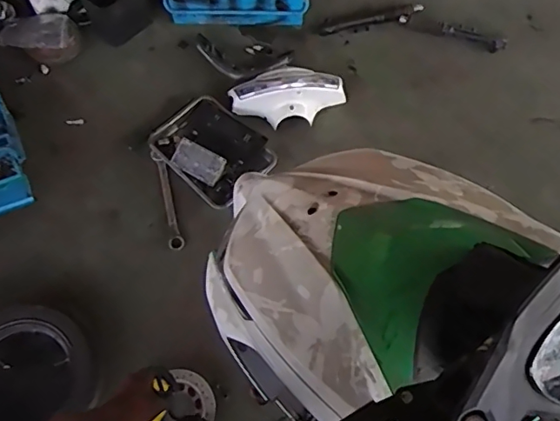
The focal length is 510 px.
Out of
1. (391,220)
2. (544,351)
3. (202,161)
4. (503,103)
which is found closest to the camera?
(544,351)

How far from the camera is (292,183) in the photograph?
0.823m

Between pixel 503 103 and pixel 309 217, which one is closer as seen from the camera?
pixel 309 217

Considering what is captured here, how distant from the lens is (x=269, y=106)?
71.02 inches

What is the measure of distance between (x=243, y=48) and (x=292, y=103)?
40.5 cm

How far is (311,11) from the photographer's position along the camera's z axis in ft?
6.724

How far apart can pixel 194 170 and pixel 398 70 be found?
2.873 feet

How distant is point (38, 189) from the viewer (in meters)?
1.800

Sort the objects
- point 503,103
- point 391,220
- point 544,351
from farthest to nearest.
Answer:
point 503,103, point 391,220, point 544,351

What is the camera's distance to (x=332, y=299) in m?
0.635

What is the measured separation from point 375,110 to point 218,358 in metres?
1.030

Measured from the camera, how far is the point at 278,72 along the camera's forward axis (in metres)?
1.826

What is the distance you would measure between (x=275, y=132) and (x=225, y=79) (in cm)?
29.1

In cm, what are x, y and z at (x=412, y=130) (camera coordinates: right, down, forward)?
(48.1, -28.8, 185.9)

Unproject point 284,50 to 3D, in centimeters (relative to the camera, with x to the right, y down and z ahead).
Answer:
(1.9, -62.5, 201.1)

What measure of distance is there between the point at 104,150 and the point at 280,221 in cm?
128.3

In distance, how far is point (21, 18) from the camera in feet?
6.665

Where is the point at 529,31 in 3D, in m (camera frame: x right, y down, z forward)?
(0.983, -0.705, 2.025)

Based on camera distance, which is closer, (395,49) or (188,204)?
(188,204)

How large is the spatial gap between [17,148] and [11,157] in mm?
74

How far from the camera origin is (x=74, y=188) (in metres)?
1.777

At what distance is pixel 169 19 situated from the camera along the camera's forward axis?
203.0 centimetres

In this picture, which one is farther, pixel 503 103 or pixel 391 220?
pixel 503 103
